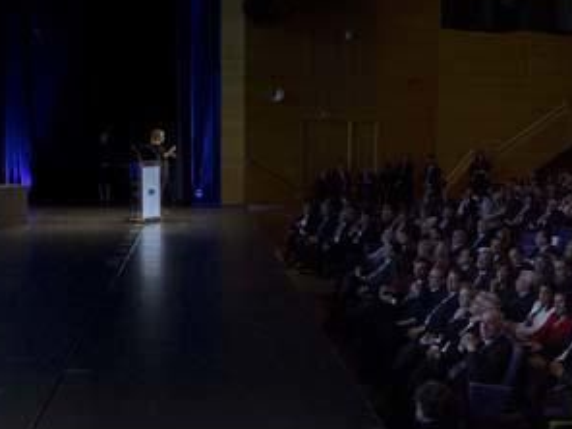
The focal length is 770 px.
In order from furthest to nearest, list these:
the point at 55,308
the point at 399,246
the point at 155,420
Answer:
the point at 399,246 > the point at 55,308 > the point at 155,420

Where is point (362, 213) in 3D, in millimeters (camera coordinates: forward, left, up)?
(9846, -932, 22)

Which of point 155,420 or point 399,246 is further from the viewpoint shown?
point 399,246

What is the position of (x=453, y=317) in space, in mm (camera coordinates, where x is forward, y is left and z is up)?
(5270, -1091, -679)

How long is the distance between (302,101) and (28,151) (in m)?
4.93

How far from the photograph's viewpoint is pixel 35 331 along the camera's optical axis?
14.2 ft

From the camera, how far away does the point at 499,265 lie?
6.33 meters

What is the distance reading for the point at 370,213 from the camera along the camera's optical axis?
965 cm

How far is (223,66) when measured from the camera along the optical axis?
45.0 feet

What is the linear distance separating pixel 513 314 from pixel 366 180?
788 centimetres

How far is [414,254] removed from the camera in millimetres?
7569

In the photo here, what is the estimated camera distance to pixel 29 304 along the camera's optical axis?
5.01 meters

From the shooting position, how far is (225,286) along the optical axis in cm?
575

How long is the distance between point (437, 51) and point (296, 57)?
2.82m

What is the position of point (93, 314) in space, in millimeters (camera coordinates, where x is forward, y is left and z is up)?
(4786, 1213, -620)

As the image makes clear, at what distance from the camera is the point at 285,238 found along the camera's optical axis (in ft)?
37.8

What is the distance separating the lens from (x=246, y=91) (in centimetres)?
1376

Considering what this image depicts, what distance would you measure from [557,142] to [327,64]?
5.03 meters

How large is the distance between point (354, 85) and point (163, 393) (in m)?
11.5

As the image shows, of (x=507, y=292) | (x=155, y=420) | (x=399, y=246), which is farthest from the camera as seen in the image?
(x=399, y=246)

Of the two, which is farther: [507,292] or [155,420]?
[507,292]

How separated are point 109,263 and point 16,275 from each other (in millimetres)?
888
